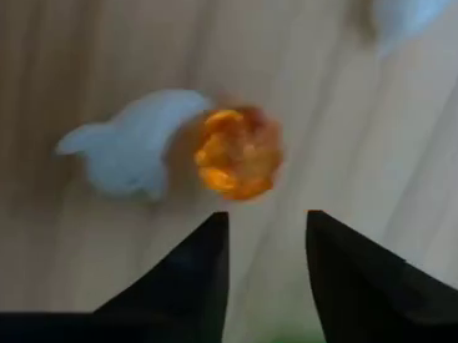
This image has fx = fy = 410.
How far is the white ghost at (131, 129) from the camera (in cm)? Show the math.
Physical size: about 2.8 cm
Opposite edges: (99, 190), (152, 93)
Size in pixels = sqrt((152 - 99)^2 + (190 - 93)^2) = 111 px
Depth = focal length * physical size / size in pixels = 410 * 2.8 / 111 = 10.3 cm
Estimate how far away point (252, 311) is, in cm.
14.6
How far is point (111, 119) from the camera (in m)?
0.095
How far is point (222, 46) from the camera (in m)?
0.099
